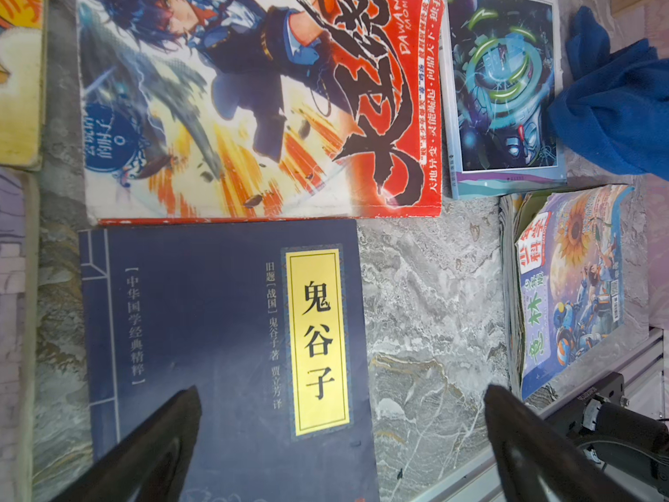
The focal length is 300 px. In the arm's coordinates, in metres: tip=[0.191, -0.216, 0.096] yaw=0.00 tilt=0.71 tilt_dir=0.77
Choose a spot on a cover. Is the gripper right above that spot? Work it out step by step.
Cover: pixel (501, 45)
Spot straight below the gripper: (270, 336)
Offset right in the picture ≈ 0.221 m
Offset up in the picture ≈ 0.215 m
Picture right, in the arm's axes = (cos(yaw), sin(yaw)) = (cos(0.00), sin(0.00)) = (1.000, 0.000)
Picture up, in the arm's axes = (-sin(yaw), cos(yaw)) = (0.000, 1.000)
Move = offset right * picture right + offset up * picture up = 0.221 * (1.000, 0.000) + 0.215 * (0.000, 1.000) = (0.221, 0.215) m
Target = tip + move = (0.191, -0.216) + (0.221, 0.215) = (0.412, -0.001) m
Distance to move = sqrt(0.221^2 + 0.215^2) = 0.308 m
Lined up (within 0.02 m)? 0.308 >= 0.02, so no
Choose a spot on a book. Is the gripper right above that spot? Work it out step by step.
Book: pixel (227, 309)
Spot straight below the gripper: (270, 336)
Offset right in the picture ≈ -0.021 m
Offset up in the picture ≈ 0.015 m
Picture right, in the arm's axes = (cos(yaw), sin(yaw)) = (cos(0.00), sin(0.00)) = (1.000, 0.000)
Picture up, in the arm's axes = (-sin(yaw), cos(yaw)) = (0.000, 1.000)
Move = offset right * picture right + offset up * picture up = -0.021 * (1.000, 0.000) + 0.015 * (0.000, 1.000) = (-0.021, 0.015) m
Target = tip + move = (0.191, -0.216) + (-0.021, 0.015) = (0.170, -0.201) m
Distance to move = sqrt((-0.021)^2 + 0.015^2) = 0.026 m
Lined up (within 0.02 m)? 0.026 >= 0.02, so no
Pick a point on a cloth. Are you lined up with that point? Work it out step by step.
Cloth: pixel (648, 115)
Spot straight below the gripper: (270, 336)
Offset right in the picture ≈ 0.336 m
Offset up in the picture ≈ 0.154 m
Picture right, in the arm's axes = (cos(yaw), sin(yaw)) = (cos(0.00), sin(0.00)) = (1.000, 0.000)
Picture up, in the arm's axes = (-sin(yaw), cos(yaw)) = (0.000, 1.000)
Move = offset right * picture right + offset up * picture up = 0.336 * (1.000, 0.000) + 0.154 * (0.000, 1.000) = (0.336, 0.154) m
Target = tip + move = (0.191, -0.216) + (0.336, 0.154) = (0.527, -0.062) m
Distance to move = sqrt(0.336^2 + 0.154^2) = 0.370 m
Lined up (within 0.02 m)? 0.370 >= 0.02, so no
